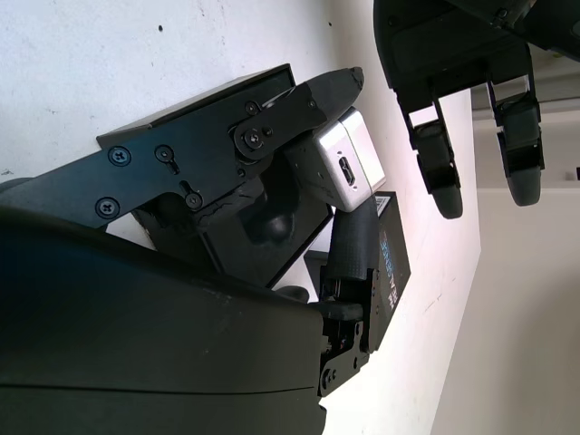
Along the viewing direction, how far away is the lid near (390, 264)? The camera is 0.286 metres from the lid near (390, 264).
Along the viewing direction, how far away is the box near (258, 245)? The camera is 0.160 metres from the box near (258, 245).
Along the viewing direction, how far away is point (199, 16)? The camera is 0.175 metres from point (199, 16).
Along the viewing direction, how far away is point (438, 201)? The camera is 0.276 metres from point (438, 201).
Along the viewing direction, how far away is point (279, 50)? The camera is 0.224 metres from point (279, 50).
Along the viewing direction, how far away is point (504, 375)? The camera is 0.685 metres from point (504, 375).
